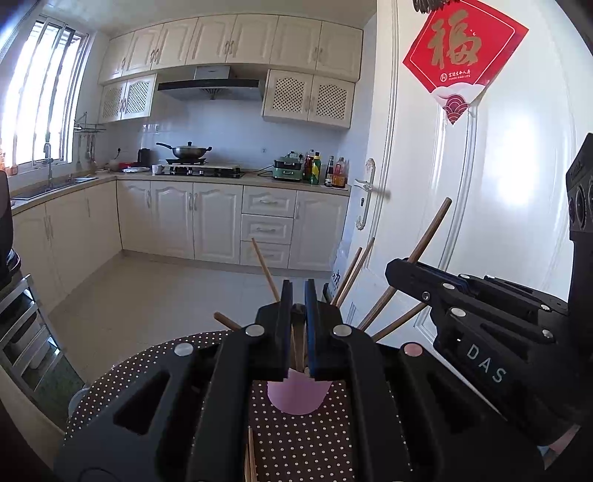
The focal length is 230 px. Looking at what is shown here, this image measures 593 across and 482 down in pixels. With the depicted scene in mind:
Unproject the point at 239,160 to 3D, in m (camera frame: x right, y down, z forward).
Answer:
(-0.540, -0.640, 2.020)

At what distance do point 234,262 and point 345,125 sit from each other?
1.48 metres

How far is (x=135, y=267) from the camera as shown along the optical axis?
1.55 meters

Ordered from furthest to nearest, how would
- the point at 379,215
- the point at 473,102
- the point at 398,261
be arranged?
the point at 379,215 → the point at 473,102 → the point at 398,261

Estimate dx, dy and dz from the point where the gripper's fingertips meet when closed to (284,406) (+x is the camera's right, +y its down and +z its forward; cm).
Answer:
(-1.6, 18.3, 9.0)

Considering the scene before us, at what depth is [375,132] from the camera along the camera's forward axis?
2.234ft

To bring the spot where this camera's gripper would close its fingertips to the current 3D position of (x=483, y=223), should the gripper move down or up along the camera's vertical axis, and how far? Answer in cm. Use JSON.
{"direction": "up", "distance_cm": 4.6}

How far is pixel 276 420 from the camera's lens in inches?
8.37

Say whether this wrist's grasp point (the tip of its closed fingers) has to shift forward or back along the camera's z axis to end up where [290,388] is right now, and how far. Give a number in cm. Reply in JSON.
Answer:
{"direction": "forward", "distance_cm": 7.3}

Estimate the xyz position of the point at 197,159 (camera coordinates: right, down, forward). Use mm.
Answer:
(-885, -621, 1823)

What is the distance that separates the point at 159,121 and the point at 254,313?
198.6 cm

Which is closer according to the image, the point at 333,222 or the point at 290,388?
the point at 290,388

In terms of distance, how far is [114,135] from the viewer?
1725 millimetres

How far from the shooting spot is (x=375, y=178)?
2.267ft

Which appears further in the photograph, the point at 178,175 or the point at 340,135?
the point at 340,135

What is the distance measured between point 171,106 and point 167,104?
65 mm

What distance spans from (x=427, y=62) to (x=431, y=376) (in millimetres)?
659

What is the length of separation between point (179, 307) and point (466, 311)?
4.997ft

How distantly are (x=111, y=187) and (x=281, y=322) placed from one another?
6.847ft

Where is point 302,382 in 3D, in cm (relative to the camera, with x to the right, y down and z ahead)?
(0.5, 15.4, 19.5)

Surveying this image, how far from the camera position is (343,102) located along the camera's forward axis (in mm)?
1717

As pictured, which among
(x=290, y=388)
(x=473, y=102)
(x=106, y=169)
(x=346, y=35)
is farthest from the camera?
(x=106, y=169)

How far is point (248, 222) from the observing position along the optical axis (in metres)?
1.72

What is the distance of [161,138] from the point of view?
1.85 metres

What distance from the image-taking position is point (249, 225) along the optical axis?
1732 millimetres

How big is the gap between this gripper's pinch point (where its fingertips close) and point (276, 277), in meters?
1.74

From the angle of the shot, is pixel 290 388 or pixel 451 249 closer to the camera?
pixel 290 388
